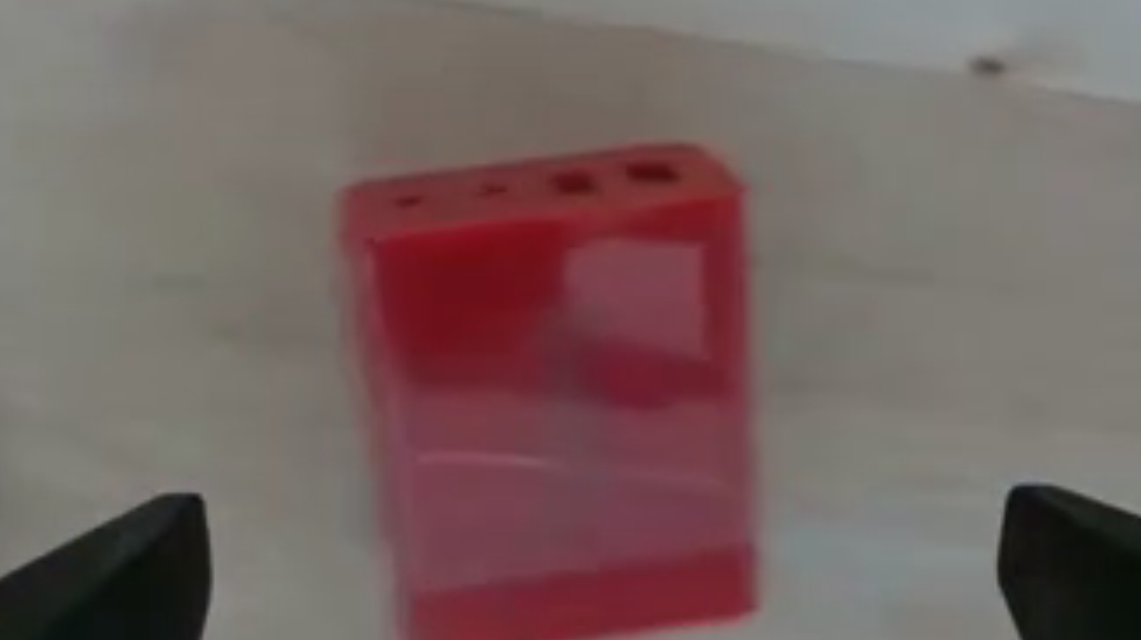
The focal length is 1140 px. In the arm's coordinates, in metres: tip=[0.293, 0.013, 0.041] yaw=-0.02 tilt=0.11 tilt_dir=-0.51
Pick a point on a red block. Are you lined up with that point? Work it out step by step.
Red block: pixel (558, 403)
Spot straight below the gripper: (569, 435)
Error right in the picture ≈ -0.001 m
Error up in the picture ≈ 0.004 m
Picture right, in the arm's axes = (cos(yaw), sin(yaw)) = (cos(-0.02), sin(-0.02)) = (1.000, -0.020)
Picture up, in the arm's axes = (-sin(yaw), cos(yaw)) = (0.020, 1.000)
Move = error right · picture right + error up · picture up = -0.001 · (1.000, -0.020) + 0.004 · (0.020, 1.000) = (-0.001, 0.004) m
Target = tip + move = (0.293, 0.013) + (-0.001, 0.004) = (0.292, 0.017) m
Distance to move = √((-0.001)² + 0.004²) = 0.004 m
Lined up (within 0.02 m)? 0.004 < 0.02, so yes
